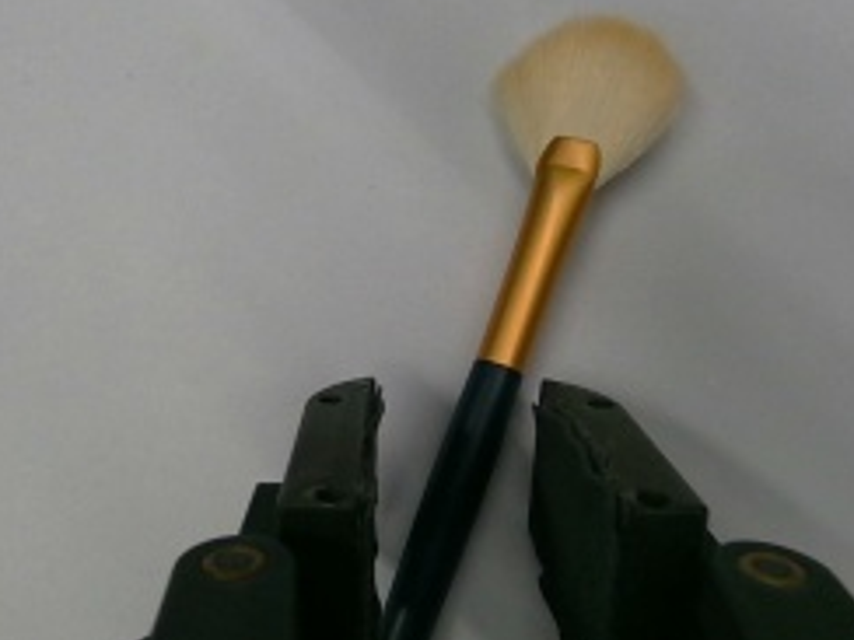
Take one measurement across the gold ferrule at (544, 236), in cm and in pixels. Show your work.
True span ≈ 3.4 cm
Edges: (503, 362), (576, 143)
Span in the image = √((576 − 503)² + (362 − 143)²) = 231 px
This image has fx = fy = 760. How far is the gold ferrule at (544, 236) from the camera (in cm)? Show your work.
Depth = focal length × true span ÷ span in the image = 760 × 3.4 ÷ 231 = 11.2 cm
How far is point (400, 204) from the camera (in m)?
0.118
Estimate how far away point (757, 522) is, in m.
0.105
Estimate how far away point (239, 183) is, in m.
0.123
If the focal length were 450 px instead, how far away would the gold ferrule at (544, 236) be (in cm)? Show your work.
Depth = focal length × true span ÷ span in the image = 450 × 3.4 ÷ 231 = 6.6 cm
